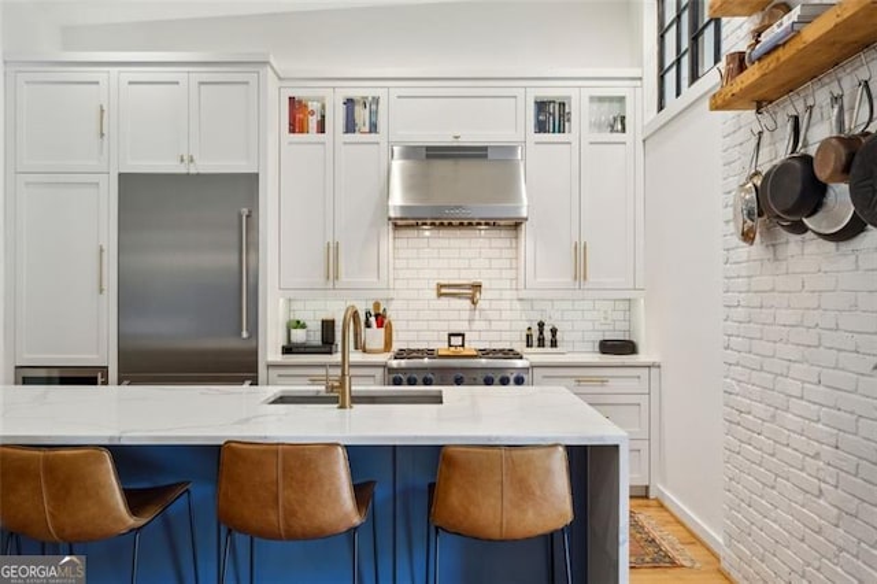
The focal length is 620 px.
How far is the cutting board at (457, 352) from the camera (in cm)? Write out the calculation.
Edges: (436, 352), (477, 352)
True span ≈ 29.1 cm
Span in the image = 477 − 436 = 41 px
Depth = focal length × true span / span in the image = 620 × 29.1 / 41 = 440.0 cm
